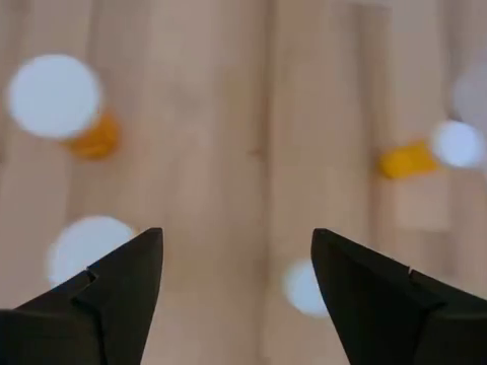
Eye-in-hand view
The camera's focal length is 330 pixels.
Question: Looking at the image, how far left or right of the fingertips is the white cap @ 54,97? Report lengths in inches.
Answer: Left 3.5 in

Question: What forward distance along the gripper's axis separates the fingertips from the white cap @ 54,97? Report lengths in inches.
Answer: ~2.7 in

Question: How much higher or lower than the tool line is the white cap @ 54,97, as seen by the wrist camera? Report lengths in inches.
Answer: Up 1.5 in

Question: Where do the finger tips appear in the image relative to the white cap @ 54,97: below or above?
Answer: Below

